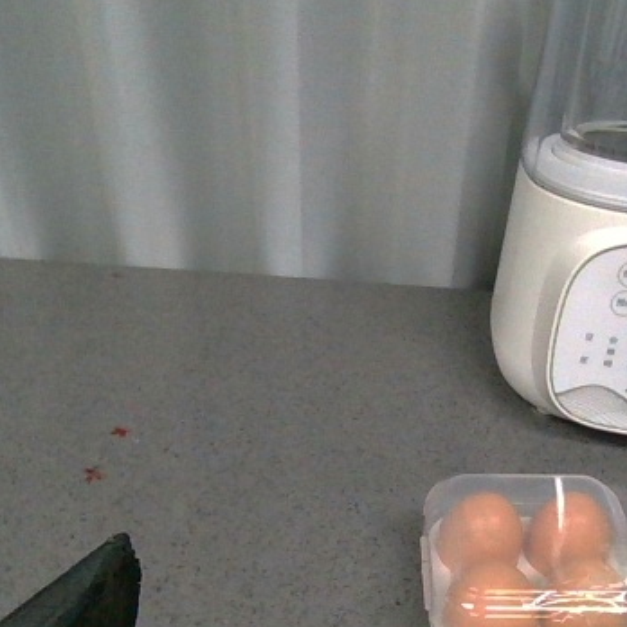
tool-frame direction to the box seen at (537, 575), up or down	down
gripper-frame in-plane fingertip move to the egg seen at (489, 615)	4.2cm to the right, 15.9cm down
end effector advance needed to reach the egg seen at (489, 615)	14.4cm
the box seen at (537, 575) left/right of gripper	right
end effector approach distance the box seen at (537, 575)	17.9cm
